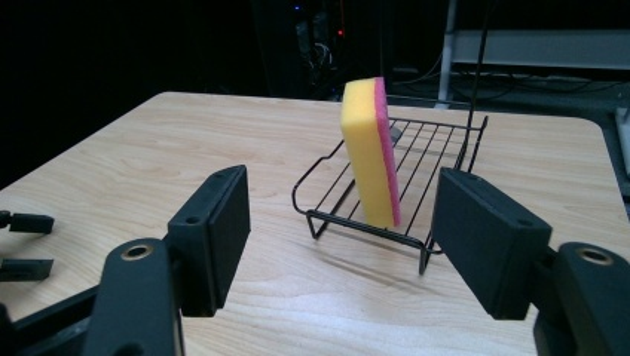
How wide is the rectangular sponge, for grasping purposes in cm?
3.1 centimeters
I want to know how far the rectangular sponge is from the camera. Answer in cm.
22.9 centimeters
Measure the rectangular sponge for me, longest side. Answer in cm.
12.2 centimeters
